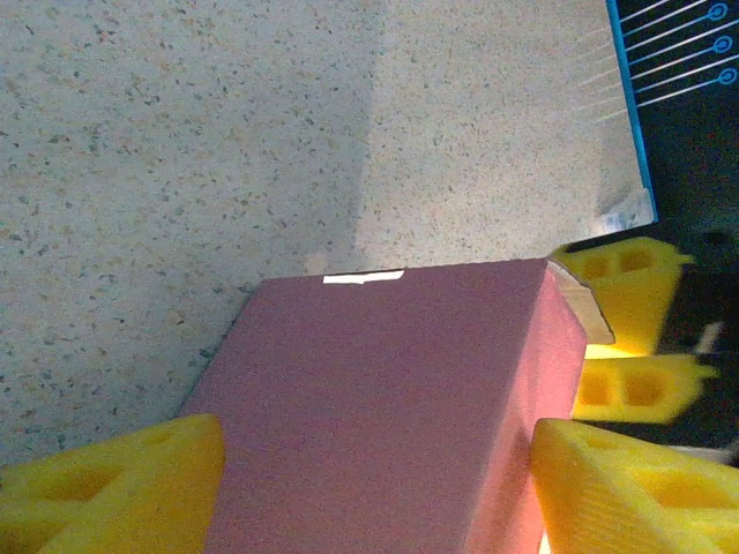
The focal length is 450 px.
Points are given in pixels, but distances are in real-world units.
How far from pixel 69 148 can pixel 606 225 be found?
1.493 ft

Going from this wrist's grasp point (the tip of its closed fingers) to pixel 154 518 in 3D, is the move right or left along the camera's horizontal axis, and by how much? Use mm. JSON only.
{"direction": "left", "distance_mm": 34}

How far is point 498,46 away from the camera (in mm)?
356

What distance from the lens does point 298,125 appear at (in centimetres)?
22.2

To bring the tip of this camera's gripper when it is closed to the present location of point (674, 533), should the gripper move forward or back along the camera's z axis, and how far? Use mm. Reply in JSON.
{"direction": "back", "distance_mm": 40}

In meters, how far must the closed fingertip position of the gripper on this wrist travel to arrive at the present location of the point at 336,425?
0.02

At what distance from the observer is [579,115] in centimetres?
44.9

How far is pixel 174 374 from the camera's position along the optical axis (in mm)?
174

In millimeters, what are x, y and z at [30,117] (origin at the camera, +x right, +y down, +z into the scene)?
(-114, -54, 150)

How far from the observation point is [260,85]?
20.9 centimetres

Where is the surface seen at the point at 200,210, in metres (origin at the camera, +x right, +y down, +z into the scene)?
(-0.070, -0.027, 0.186)

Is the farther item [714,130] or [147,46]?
[714,130]

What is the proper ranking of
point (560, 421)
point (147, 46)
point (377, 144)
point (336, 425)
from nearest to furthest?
point (560, 421), point (336, 425), point (147, 46), point (377, 144)

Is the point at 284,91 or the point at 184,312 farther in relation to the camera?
the point at 284,91

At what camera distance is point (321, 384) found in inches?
4.75

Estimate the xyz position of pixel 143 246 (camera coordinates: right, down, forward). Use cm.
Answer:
(-8.6, -1.1, 17.0)

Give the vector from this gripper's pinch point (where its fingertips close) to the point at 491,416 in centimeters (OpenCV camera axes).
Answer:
(2.3, -0.7, -0.6)

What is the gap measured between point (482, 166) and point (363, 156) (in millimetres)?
115

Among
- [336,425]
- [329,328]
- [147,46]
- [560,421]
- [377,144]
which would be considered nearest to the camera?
[560,421]

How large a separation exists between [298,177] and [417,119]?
0.10 m

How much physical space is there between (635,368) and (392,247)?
155 mm

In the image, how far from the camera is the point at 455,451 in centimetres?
8.6

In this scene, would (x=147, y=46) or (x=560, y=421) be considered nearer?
(x=560, y=421)

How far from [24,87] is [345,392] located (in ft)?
0.49

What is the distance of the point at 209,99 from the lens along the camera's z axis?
192 mm

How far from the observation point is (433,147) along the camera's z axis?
0.955 feet

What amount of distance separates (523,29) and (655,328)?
0.34 meters
